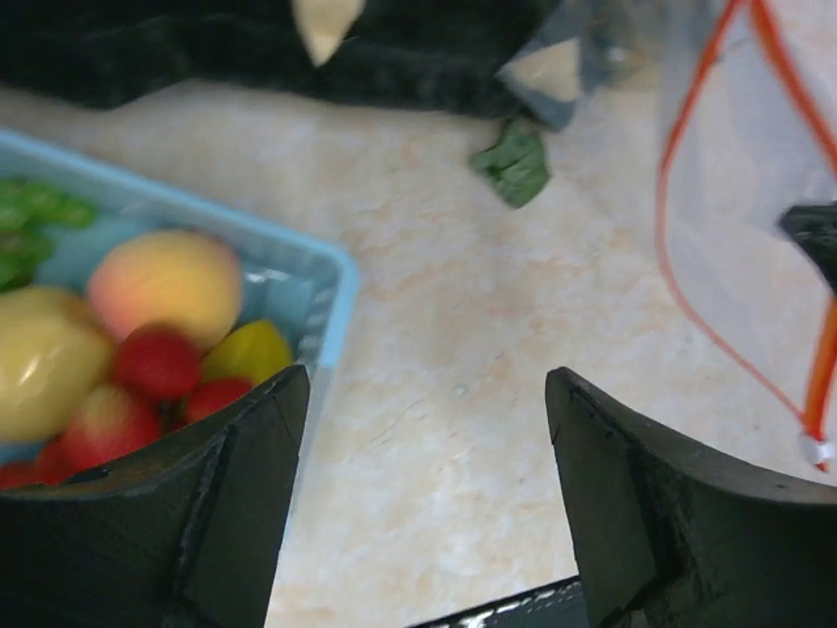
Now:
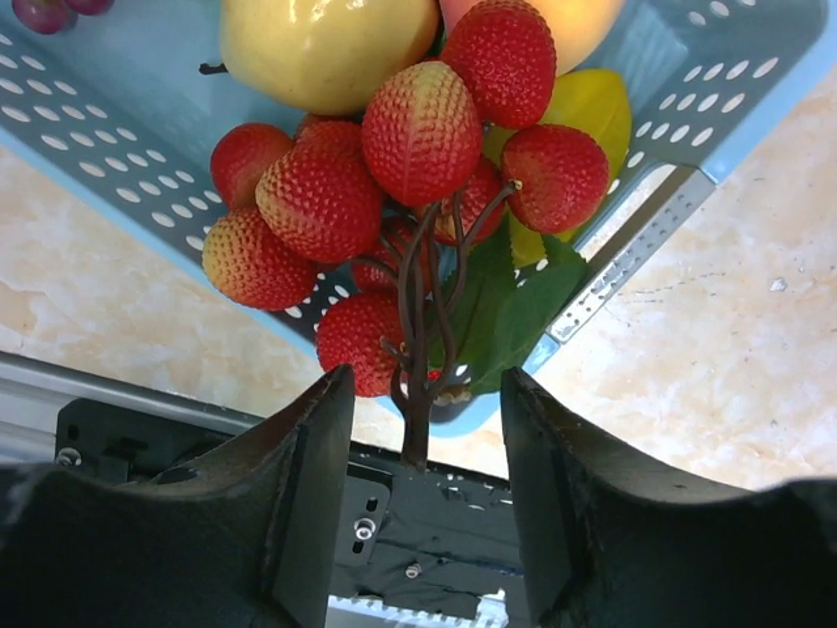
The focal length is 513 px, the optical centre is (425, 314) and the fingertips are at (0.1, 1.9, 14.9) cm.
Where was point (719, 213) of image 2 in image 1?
[394, 364]
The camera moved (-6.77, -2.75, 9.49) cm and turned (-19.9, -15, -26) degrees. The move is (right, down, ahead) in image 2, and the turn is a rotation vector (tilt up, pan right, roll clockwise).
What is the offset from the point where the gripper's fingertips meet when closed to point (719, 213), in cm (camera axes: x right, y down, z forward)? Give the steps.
In image 1: (394, 364)
Lens distortion: small
Corrected for the turn = (394, 364) rotated by (19.9, 15, 26) degrees = (549, 199)
Shift in x = 549 − 719 = -170 px
Pixels from centre = 549 − 425 = 124 px
Depth = (focal length × move right − pixels from centre × move ahead) ÷ shift = (513 × (-6.77) − 124 × 9.49) ÷ (-170) = (-3473.01 − 1176.76) ÷ (-170) = -4649.77 ÷ (-170) = 27.4 cm
Right of the camera ≈ 15.9 cm
Down from the camera ≈ -5.5 cm
Offset = (right, down, depth) − fingertips = (15.9, -5.5, 27.4) − (0.1, 1.9, 14.9) = (15.8, -7.4, 12.5) cm
Between the fingers? no
